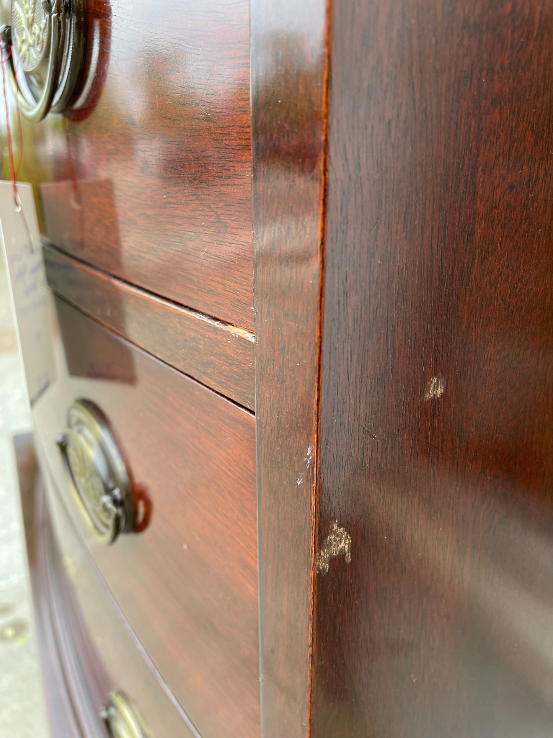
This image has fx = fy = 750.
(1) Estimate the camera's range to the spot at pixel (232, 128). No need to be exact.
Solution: 22 cm.
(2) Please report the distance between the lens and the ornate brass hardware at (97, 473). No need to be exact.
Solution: 37 cm.
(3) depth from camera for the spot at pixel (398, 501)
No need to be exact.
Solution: 24 cm.
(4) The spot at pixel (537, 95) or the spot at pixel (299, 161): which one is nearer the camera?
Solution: The spot at pixel (299, 161).
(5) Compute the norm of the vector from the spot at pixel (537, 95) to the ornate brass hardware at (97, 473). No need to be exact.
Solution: 25 cm.
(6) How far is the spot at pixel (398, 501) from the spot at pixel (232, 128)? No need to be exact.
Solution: 12 cm.
